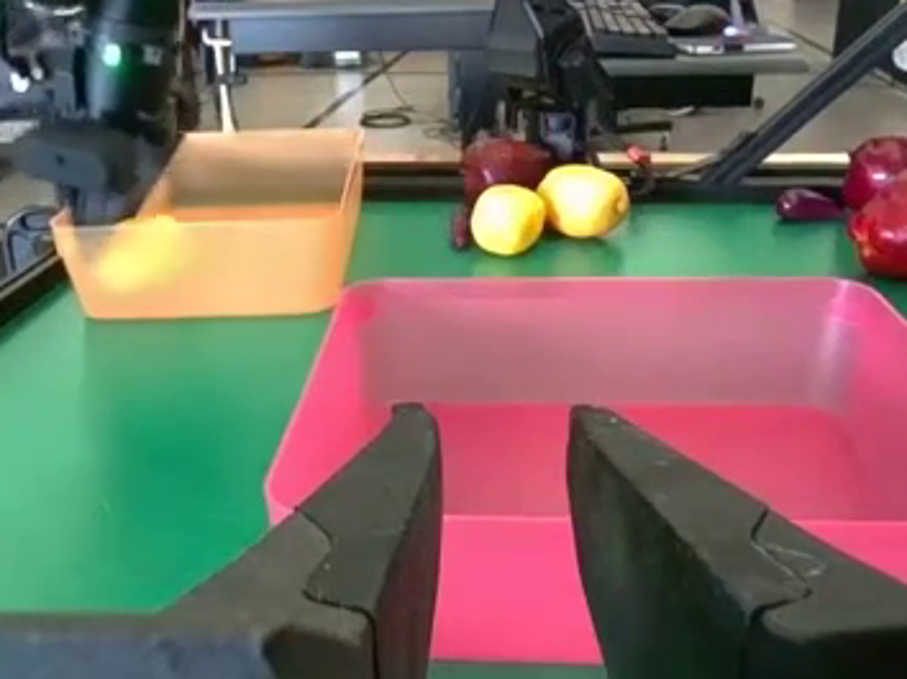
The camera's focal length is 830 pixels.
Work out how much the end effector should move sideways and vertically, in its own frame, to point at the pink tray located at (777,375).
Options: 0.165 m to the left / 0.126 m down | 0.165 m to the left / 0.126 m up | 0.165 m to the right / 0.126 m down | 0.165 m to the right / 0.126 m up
0.165 m to the right / 0.126 m down
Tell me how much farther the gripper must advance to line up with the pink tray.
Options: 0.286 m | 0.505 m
0.286 m
